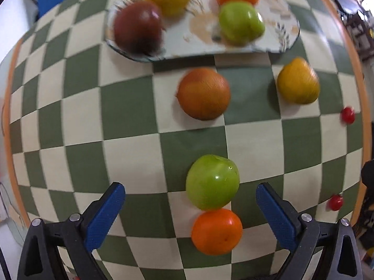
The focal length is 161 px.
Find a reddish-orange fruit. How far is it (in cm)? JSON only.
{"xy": [204, 94], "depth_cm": 13.7}
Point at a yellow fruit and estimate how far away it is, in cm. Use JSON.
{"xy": [298, 80], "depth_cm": 13.6}
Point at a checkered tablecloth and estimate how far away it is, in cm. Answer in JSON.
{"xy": [136, 158], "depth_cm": 19.2}
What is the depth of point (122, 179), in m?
0.194
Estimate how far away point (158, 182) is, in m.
0.193
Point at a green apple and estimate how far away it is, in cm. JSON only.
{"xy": [212, 182], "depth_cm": 14.5}
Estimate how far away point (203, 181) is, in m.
0.146
